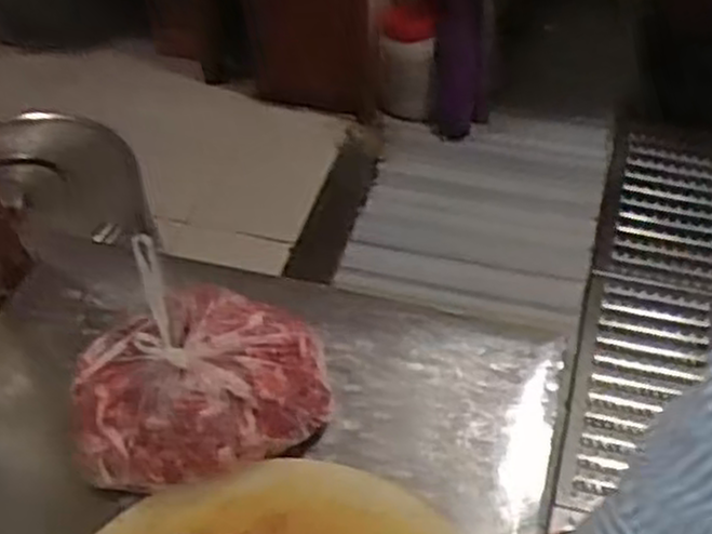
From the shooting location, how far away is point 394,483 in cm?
75.7

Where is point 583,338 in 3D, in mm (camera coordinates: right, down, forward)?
(470, 148, 1763)

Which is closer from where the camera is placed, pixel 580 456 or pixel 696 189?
pixel 580 456

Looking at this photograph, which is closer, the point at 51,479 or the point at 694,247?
the point at 51,479

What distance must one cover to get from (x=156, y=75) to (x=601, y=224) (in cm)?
113.3

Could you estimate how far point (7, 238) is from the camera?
0.93 meters

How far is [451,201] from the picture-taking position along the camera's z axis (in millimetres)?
1949

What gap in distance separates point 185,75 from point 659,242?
119.9 cm

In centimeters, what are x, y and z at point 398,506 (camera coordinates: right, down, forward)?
(3.6, 20.4, 74.1)

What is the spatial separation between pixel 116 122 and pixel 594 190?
3.815ft

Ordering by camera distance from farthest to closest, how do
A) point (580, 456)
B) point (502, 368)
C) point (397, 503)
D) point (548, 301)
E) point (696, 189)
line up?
point (696, 189)
point (548, 301)
point (580, 456)
point (502, 368)
point (397, 503)

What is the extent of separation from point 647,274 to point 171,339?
1.36 m

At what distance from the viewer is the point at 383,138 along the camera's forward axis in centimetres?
200.0

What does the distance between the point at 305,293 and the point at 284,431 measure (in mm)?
195

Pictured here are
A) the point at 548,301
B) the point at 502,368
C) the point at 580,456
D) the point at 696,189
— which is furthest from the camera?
the point at 696,189

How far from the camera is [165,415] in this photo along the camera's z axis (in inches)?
28.26

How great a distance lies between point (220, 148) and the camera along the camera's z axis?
6.129 feet

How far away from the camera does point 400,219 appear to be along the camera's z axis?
193.3cm

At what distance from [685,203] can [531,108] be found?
0.42 metres

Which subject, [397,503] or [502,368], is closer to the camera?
[397,503]

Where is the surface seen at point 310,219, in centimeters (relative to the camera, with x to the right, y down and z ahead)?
(-9.7, -10.2, 188.1)

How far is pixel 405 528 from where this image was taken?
72.6 cm

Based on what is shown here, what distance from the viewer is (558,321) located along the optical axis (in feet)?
5.86
